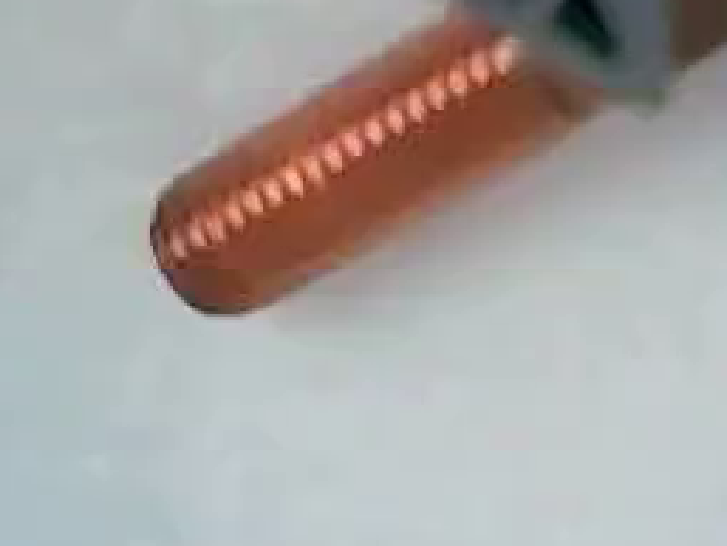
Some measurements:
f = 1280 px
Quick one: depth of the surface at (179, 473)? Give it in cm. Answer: It's about 16.6 cm away.
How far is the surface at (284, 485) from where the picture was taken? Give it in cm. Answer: 16.9 cm, roughly.
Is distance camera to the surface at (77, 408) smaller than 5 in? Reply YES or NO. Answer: NO.
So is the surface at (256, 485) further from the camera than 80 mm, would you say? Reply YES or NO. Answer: YES.
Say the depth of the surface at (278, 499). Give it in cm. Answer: Somewhere near 16.8 cm.
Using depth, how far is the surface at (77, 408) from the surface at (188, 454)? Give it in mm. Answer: Somewhere around 16 mm.
